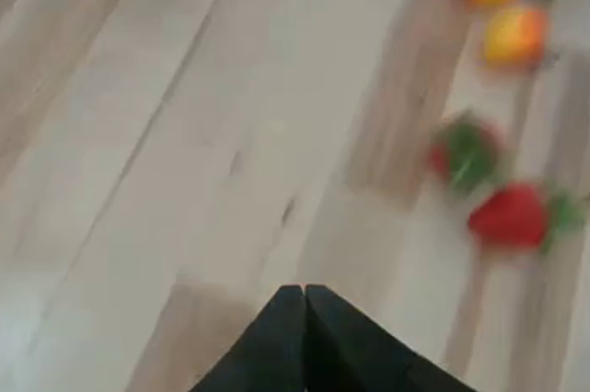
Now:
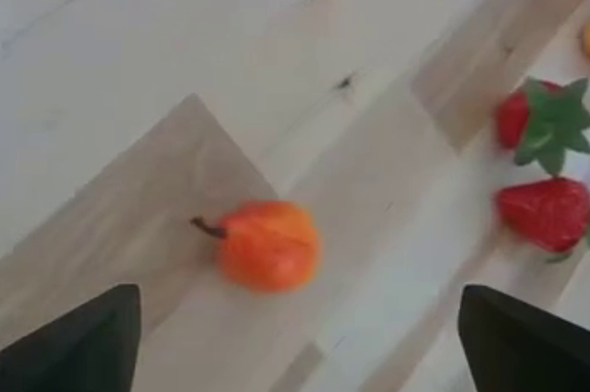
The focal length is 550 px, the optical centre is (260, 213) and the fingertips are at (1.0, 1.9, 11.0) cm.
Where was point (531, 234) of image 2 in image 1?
[511, 239]
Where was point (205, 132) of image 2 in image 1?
[197, 304]
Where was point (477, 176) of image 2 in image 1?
[441, 215]
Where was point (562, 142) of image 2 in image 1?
[488, 160]
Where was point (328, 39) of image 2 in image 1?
[261, 186]
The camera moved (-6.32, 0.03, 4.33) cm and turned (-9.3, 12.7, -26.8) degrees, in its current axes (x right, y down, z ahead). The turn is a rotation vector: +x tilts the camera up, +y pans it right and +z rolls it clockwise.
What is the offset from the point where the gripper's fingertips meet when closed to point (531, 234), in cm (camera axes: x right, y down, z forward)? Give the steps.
Same point in image 1: (511, 239)
Lens distortion: small
With the camera's turn undone = (511, 239) rotated by (9.3, -12.7, 26.8) degrees = (362, 229)
Shift in x = 362 - 531 = -169 px
Pixels from centre = 362 - 260 = 102 px
Depth = (focal length · move right - pixels from centre · move ahead) / shift = (550 · (-6.32) - 102 · 4.33) / (-169) = (-3476 - 441.66) / (-169) = -3917.66 / (-169) = 23.2 cm
Right of the camera = (x - centre x) · depth / focal length = (531 - 260) · 23.2 / 550 = 11.4 cm
Down from the camera = (y - centre y) · depth / focal length = (234 - 213) · 23.2 / 550 = 0.9 cm
Offset = (right, down, depth) - fingertips = (11.4, 0.9, 23.2) - (1.0, 1.9, 11.0) = (10.4, -1.0, 12.2) cm
Between the fingers? no
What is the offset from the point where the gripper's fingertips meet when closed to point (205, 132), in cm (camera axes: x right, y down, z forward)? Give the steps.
Same point in image 1: (197, 304)
Lens distortion: small
With the camera's turn undone = (197, 304) rotated by (9.3, -12.7, 26.8) degrees = (58, 150)
Shift in x = 58 - 205 = -147 px
Pixels from centre = 58 - 260 = -202 px
Depth = (focal length · move right - pixels from centre · move ahead) / shift = (550 · (-6.32) - (-202) · 4.33) / (-147) = (-3476 - (-874.66)) / (-147) = -2601.34 / (-147) = 17.7 cm
Right of the camera = (x - centre x) · depth / focal length = (205 - 260) · 17.7 / 550 = -1.8 cm
Down from the camera = (y - centre y) · depth / focal length = (132 - 213) · 17.7 / 550 = -2.6 cm
Offset = (right, down, depth) - fingertips = (-1.8, -2.6, 17.7) - (1.0, 1.9, 11.0) = (-2.8, -4.5, 6.7) cm
Between the fingers? no
